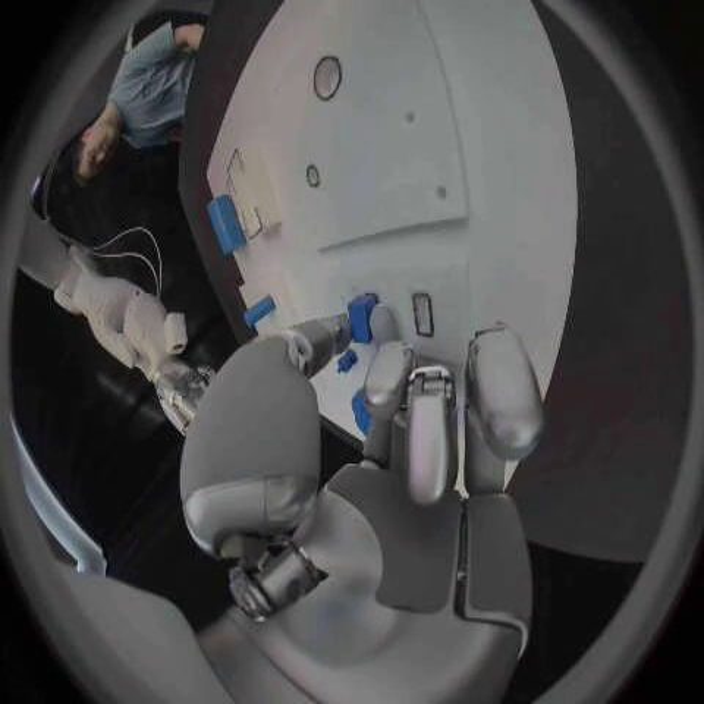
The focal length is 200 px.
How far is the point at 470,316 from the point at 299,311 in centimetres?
16.6

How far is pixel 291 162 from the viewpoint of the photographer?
0.12 meters

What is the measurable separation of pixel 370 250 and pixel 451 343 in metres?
0.07

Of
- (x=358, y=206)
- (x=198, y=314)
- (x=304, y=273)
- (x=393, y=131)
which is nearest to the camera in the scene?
(x=393, y=131)

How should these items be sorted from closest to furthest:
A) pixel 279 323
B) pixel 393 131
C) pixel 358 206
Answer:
pixel 393 131, pixel 358 206, pixel 279 323

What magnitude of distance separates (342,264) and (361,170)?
2.26 inches

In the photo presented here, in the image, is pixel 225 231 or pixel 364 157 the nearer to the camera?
pixel 364 157

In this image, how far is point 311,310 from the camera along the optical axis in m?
0.19

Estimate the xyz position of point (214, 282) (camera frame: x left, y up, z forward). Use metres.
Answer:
(0.350, 0.142, 0.412)

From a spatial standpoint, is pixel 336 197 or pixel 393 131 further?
pixel 336 197

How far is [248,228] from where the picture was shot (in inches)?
6.50

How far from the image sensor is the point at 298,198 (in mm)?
131

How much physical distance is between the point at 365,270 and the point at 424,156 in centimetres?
6.9

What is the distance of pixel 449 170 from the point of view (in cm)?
6.9

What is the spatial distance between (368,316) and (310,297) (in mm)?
81

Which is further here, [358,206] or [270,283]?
[270,283]

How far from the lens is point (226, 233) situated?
0.19 meters

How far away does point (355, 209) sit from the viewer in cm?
10.6

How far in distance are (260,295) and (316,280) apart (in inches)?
5.02

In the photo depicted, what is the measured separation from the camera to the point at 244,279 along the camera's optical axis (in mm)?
271

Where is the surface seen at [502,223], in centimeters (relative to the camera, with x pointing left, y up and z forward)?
(-6.8, 4.8, 7.0)

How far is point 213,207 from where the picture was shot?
0.18 metres

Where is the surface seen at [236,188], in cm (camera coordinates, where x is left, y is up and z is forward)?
(11.8, 13.1, 15.1)
